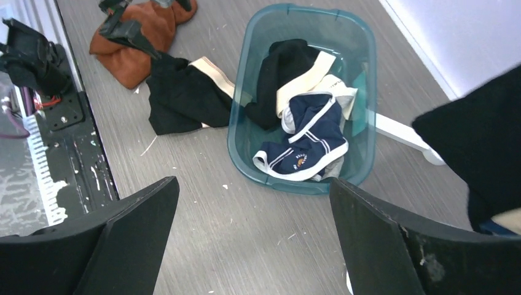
How long is a straight line from the fingertips to the black garment at (469, 129)?
Answer: About 17.7 cm
